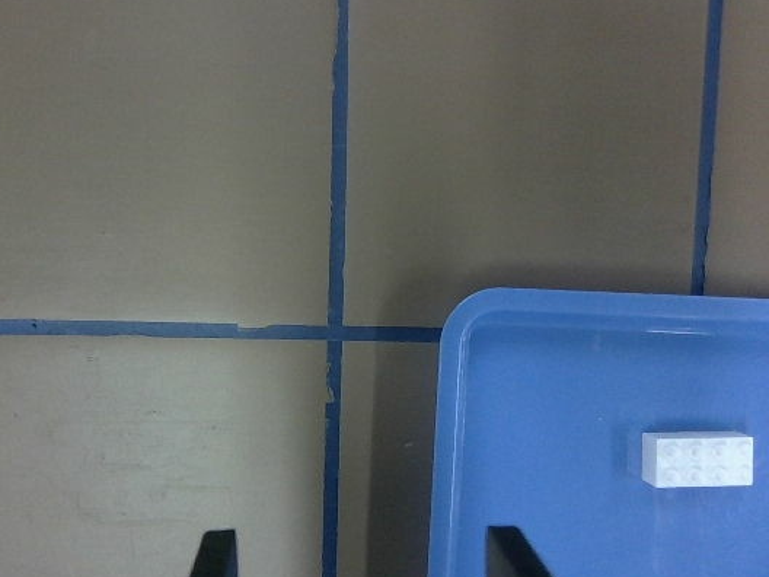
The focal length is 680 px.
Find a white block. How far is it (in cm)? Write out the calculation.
Pixel: (679, 459)
Opposite edges: (697, 432), (697, 485)
Size in the image = 485 - 432 = 53 px
Physical size ≈ 3.4 cm
Distance from the camera = focal length * physical size / size in the image = 680 * 3.4 / 53 = 43.6 cm
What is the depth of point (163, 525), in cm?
45.0
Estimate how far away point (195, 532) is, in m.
0.451
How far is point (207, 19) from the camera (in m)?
0.428
